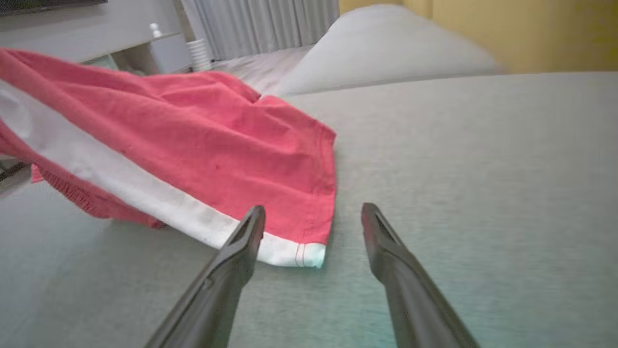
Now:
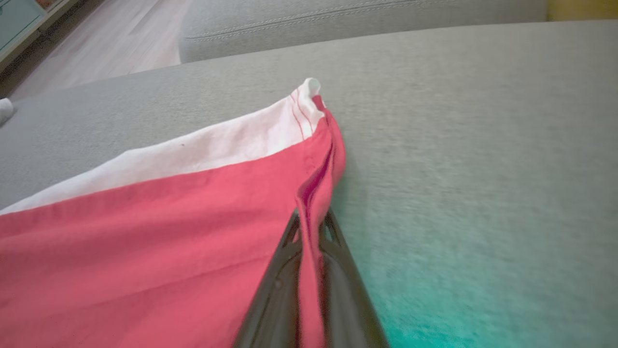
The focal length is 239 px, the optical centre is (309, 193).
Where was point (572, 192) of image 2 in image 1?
[500, 99]
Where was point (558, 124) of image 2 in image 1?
[494, 89]
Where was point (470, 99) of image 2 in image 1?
[457, 86]
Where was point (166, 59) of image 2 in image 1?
hidden
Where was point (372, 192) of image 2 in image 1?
[424, 104]
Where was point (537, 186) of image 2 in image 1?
[487, 99]
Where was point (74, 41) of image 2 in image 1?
hidden
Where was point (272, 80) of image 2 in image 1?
[361, 89]
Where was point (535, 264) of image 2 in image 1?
[488, 111]
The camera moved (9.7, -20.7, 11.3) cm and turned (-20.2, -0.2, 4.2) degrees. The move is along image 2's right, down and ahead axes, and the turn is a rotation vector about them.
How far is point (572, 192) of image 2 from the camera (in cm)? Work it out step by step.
Same point in image 1: (500, 99)
Lens distortion: too large to triangulate
Depth by eye ≈ 9.5 cm
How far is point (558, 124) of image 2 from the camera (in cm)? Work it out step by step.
Same point in image 1: (494, 89)
Lens distortion: too large to triangulate
Depth by eye ≈ 11.2 cm
